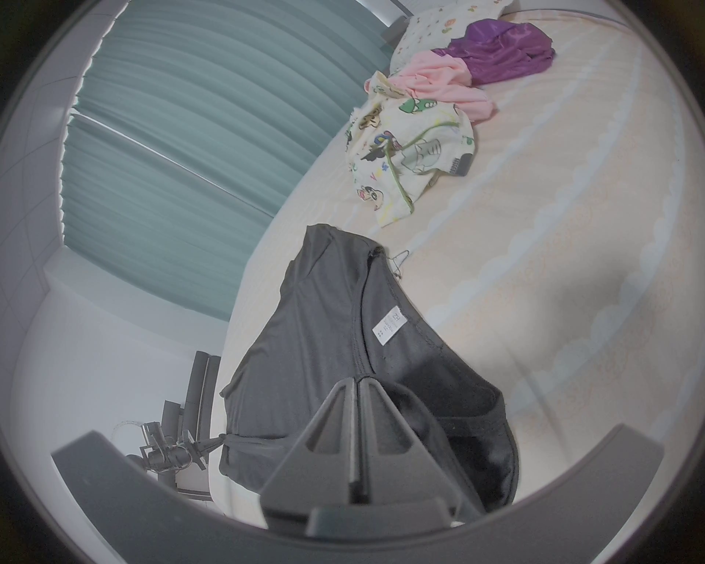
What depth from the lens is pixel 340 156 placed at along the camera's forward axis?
56.4 centimetres

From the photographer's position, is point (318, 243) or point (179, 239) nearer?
point (318, 243)

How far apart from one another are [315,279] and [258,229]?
5.063ft

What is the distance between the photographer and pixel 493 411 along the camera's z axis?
77 mm

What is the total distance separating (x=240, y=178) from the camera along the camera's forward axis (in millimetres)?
1223

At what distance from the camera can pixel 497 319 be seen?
10.4cm

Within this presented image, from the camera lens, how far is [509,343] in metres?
0.093

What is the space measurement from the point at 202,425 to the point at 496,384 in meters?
2.367

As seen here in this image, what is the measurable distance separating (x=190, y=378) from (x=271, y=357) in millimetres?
2140

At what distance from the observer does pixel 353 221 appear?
297mm

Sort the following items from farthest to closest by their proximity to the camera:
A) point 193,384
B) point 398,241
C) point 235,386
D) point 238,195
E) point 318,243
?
1. point 193,384
2. point 238,195
3. point 235,386
4. point 318,243
5. point 398,241

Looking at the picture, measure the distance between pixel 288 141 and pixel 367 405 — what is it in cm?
157.9

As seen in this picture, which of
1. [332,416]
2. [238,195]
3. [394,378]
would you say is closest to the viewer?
[332,416]

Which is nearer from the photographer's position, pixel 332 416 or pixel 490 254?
pixel 332 416

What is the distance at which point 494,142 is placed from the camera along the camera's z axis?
0.481 ft

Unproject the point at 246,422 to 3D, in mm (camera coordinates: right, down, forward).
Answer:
(-211, 279, 294)

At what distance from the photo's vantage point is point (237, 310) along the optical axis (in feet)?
2.798

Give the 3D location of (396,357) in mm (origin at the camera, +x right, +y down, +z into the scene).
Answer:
(35, 61, 145)

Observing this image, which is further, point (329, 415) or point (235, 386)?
point (235, 386)

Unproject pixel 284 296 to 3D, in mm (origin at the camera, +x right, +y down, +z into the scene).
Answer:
(-138, 29, 373)

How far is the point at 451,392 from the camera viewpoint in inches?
4.12

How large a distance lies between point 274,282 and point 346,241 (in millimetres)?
318
